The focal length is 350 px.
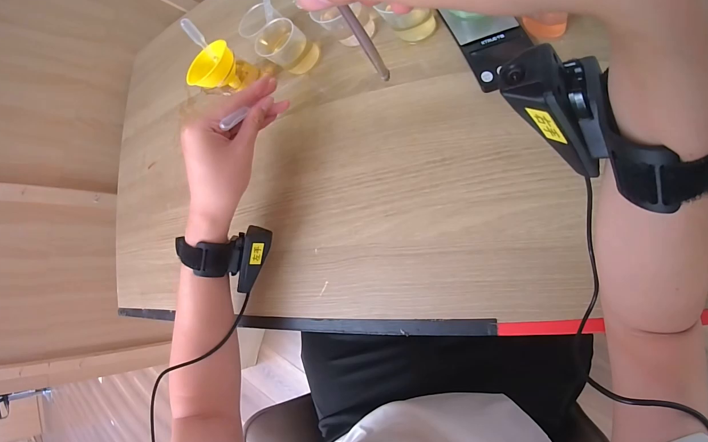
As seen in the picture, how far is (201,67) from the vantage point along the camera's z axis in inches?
14.42

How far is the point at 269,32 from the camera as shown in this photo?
0.41 m

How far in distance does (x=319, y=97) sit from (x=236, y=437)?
1.295ft

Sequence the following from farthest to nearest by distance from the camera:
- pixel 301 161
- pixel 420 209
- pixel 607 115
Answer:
1. pixel 301 161
2. pixel 420 209
3. pixel 607 115

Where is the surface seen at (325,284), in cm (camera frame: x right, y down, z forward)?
(-3.0, 6.7, 36.5)

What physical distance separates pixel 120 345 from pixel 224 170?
867 millimetres

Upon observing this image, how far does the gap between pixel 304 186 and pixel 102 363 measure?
3.115 feet

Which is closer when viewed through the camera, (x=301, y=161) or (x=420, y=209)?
(x=420, y=209)

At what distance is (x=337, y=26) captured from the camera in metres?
0.35

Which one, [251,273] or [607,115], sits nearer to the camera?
[607,115]

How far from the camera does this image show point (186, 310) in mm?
320

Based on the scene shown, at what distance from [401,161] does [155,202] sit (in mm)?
420

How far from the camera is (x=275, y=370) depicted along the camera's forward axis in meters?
1.30

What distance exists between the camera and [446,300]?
1.011ft

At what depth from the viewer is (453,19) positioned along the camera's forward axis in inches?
12.50

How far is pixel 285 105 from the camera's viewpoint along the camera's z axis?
0.36 meters

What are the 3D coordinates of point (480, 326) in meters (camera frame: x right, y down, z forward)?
(0.115, 0.091, 0.293)

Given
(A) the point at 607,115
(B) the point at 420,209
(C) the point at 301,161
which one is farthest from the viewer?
(C) the point at 301,161

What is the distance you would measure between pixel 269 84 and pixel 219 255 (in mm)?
184

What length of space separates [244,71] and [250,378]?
1.24 metres

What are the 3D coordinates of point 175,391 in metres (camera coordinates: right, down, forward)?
(-0.194, 0.182, 0.317)

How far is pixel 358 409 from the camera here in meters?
0.52
